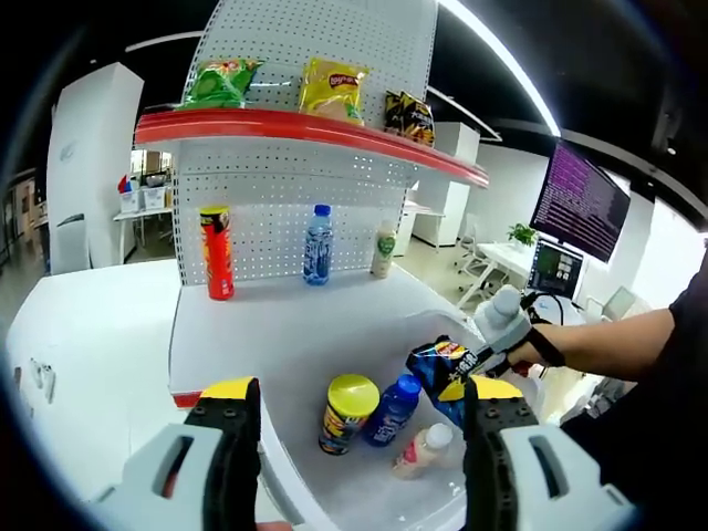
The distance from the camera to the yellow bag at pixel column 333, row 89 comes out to 33.5 centimetres.
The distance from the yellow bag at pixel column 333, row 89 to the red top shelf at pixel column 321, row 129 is 16.6 centimetres.
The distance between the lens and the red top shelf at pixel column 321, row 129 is 26.4 centimetres.
